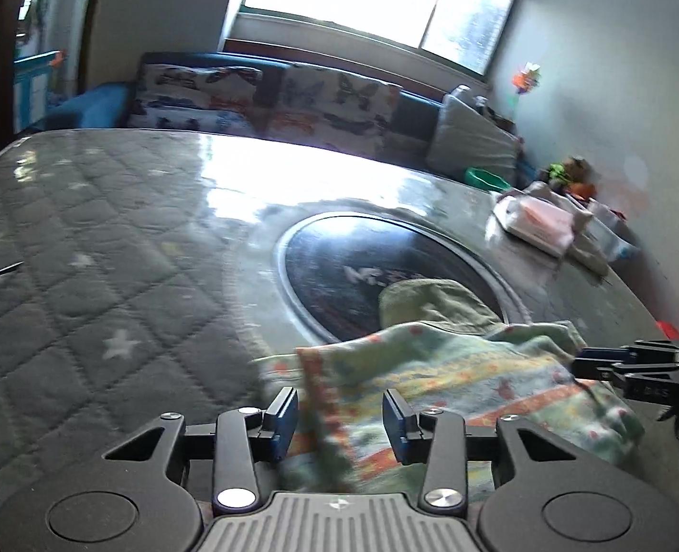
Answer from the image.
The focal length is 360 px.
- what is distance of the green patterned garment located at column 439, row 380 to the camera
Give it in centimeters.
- About 21.8 centimeters
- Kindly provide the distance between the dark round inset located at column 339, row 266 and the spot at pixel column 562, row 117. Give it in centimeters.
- About 243.9 centimeters
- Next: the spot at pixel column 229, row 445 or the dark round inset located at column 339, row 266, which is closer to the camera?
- The spot at pixel column 229, row 445
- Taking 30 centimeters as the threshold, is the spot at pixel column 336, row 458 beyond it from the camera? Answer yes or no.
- No
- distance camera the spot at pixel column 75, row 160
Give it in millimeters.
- About 369 millimeters
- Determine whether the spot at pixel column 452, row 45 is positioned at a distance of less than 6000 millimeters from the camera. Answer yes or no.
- Yes
